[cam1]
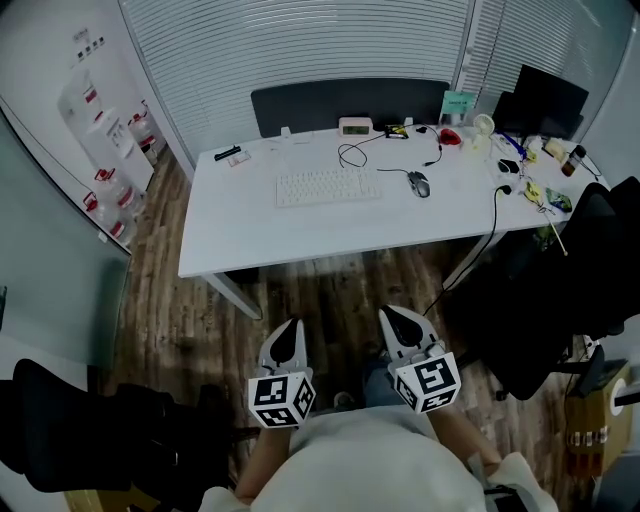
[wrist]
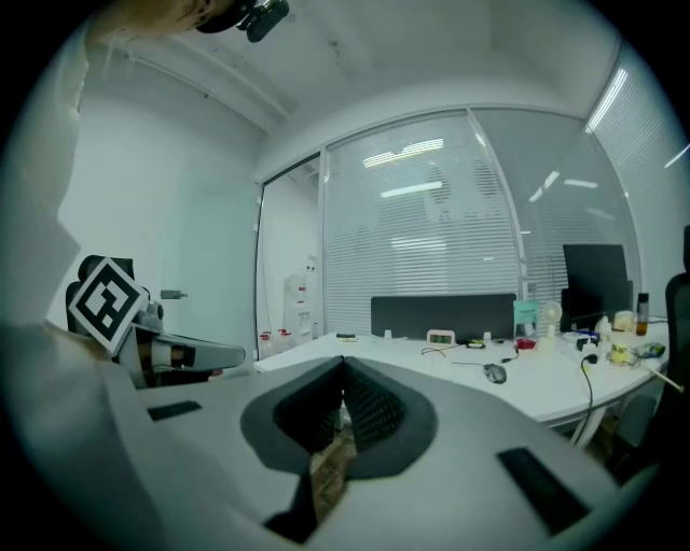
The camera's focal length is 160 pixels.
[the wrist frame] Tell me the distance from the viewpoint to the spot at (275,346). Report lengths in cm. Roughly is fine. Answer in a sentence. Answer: The camera sees the spot at (275,346) at a depth of 182 cm.
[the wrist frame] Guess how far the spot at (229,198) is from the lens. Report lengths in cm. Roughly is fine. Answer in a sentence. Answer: From where the picture was taken, the spot at (229,198) is about 137 cm away.
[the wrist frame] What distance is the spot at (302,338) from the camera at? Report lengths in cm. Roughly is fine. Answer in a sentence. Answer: The depth of the spot at (302,338) is 215 cm.
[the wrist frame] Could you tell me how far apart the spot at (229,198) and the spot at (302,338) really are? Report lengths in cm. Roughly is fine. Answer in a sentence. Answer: The distance from the spot at (229,198) to the spot at (302,338) is 194 cm.
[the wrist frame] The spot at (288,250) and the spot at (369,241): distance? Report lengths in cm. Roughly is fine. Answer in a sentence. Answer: Measured in 3D, the distance from the spot at (288,250) to the spot at (369,241) is 165 cm.
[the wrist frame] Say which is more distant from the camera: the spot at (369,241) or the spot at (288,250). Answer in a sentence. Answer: Between the spot at (369,241) and the spot at (288,250), the one lying at greater depth is the spot at (288,250).
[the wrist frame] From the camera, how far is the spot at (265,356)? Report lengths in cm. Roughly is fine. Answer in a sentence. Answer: The z-distance from the camera to the spot at (265,356) is 165 cm.
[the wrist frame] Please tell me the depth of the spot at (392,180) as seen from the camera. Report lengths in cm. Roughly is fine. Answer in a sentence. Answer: The distance between the camera and the spot at (392,180) comes out to 102 cm.
